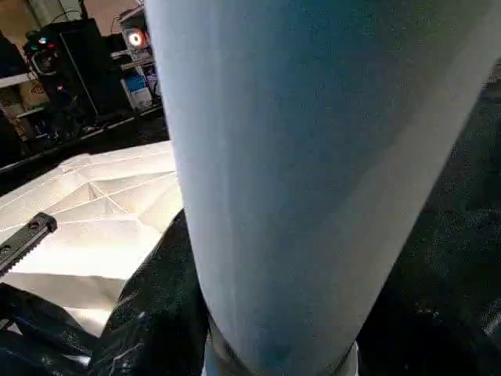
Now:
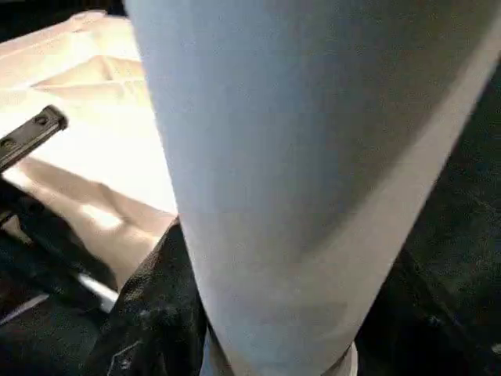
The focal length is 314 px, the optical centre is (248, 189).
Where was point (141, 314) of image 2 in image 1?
on the gripper
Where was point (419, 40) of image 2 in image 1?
on the gripper
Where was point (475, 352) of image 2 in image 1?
on the gripper
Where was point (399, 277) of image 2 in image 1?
on the gripper
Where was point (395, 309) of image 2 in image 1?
on the gripper
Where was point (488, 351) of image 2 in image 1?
on the gripper
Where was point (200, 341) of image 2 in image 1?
on the gripper
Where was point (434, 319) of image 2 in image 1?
on the gripper
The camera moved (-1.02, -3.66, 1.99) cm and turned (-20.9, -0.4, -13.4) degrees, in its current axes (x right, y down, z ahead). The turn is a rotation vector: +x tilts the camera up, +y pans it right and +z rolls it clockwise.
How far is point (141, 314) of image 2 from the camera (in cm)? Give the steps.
In image 1: it moves with the camera, so can't triangulate
Depth ≈ 6.5 cm
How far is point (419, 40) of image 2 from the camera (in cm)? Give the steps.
In image 1: it moves with the camera, so can't triangulate
Depth ≈ 3.6 cm
